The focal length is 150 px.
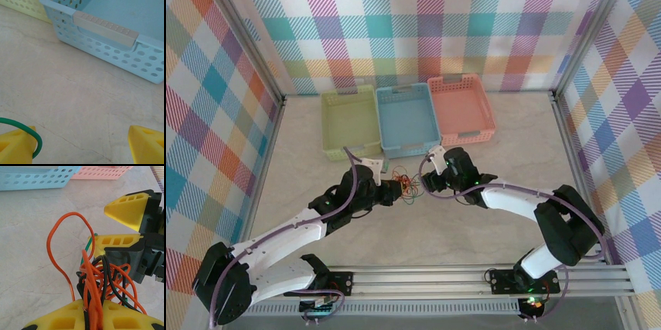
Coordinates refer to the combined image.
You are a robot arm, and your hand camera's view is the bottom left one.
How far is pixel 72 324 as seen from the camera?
0.069 meters

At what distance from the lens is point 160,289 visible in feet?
1.213

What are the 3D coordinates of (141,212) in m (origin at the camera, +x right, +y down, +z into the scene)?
(0.081, -0.049, 0.200)

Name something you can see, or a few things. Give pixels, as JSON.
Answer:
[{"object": "cables", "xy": [100, 278]}]

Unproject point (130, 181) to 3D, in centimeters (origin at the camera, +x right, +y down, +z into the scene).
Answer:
(16.3, -22.3, 49.3)

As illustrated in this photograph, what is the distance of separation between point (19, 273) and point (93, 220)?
191 millimetres

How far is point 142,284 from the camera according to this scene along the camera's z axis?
1.125 feet

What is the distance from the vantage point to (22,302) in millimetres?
209

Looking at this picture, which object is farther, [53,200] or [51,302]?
[53,200]

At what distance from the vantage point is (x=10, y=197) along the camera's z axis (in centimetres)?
25.7

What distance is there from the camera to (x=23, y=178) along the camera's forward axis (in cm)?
23.8

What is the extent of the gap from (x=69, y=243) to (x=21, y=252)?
87 mm

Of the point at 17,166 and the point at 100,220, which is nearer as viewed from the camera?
the point at 17,166

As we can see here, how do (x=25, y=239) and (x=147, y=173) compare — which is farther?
(x=147, y=173)

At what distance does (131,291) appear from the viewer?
31.7cm

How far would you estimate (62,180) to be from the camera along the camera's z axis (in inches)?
11.41

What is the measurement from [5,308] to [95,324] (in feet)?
0.575

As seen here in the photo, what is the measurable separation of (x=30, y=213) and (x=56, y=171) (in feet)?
0.271
